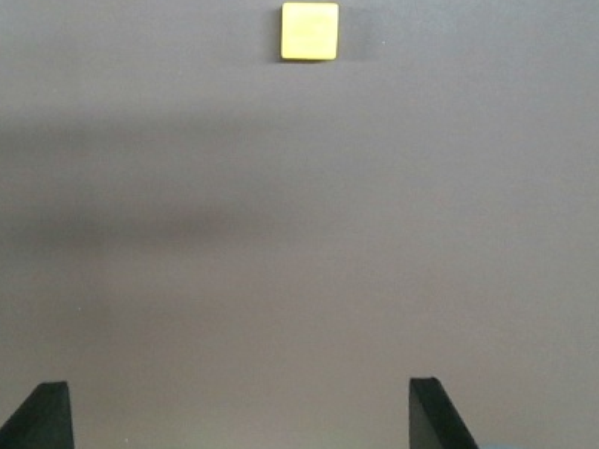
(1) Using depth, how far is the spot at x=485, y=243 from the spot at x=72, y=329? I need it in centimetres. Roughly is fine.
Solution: 47 cm
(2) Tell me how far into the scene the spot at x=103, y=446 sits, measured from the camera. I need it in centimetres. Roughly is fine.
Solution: 71 cm
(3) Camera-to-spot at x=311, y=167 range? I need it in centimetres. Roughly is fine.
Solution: 60 cm
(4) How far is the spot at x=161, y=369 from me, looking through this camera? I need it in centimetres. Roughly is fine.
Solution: 67 cm
